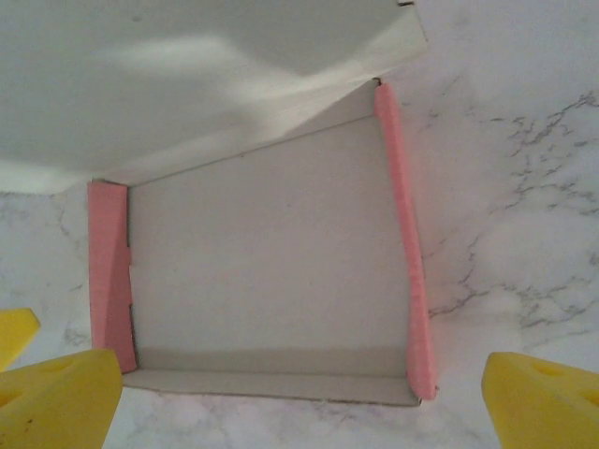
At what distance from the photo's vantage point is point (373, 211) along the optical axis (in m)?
0.181

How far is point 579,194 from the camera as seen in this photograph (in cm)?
14.3

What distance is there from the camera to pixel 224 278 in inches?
8.68

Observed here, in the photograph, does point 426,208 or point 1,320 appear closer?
point 426,208

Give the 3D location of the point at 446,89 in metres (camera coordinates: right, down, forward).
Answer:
(0.068, -0.064, 0.169)

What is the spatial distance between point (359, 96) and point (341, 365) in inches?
5.12

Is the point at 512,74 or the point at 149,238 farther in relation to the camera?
the point at 149,238

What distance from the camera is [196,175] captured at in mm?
237

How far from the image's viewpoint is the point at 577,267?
0.465 ft

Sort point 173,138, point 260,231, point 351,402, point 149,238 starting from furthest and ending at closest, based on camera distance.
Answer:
point 149,238, point 260,231, point 173,138, point 351,402

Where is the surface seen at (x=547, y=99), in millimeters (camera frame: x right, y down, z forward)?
(102, -53, 150)

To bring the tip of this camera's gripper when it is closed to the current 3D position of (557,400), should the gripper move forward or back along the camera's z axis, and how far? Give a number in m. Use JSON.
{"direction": "back", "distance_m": 0.026}

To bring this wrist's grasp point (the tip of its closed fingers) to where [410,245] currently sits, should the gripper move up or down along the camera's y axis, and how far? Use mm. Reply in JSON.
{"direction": "up", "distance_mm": 29}

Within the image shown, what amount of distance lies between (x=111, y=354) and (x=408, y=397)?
0.374 feet

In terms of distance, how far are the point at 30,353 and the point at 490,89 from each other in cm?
38.6

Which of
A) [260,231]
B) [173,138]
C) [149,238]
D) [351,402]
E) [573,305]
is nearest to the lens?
[573,305]

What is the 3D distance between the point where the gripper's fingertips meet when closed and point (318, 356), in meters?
0.101

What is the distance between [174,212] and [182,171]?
0.028m

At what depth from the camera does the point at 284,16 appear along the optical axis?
0.342ft

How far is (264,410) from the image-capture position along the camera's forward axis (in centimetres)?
20.1

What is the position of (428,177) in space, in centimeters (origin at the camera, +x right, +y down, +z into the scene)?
(6.0, -2.3, 17.0)

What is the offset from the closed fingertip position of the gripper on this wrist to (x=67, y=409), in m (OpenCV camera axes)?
(-0.048, 0.001, -0.019)

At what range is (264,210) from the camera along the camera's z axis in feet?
0.692

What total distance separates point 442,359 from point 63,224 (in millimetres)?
299

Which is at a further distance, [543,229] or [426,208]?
[426,208]

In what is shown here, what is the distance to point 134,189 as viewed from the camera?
0.264 metres

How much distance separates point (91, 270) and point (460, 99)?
0.244 meters
